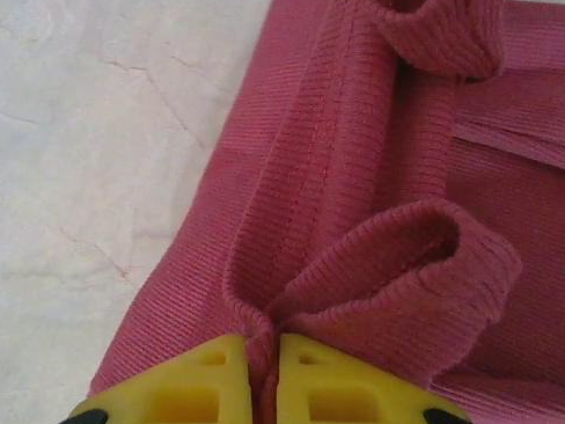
What's the range from the camera to point (220, 6)? Round it. Close to 9 inches.
Camera-to-point (512, 126) range? Round it. 6 inches from the camera.
Find the depth of point (403, 356). Round it. Estimated at 3 inches.
Can you tell me which is farther away, point (507, 199) or point (349, 146)? Point (507, 199).
Point (284, 416) or point (270, 333), farther from camera? Point (270, 333) is further.
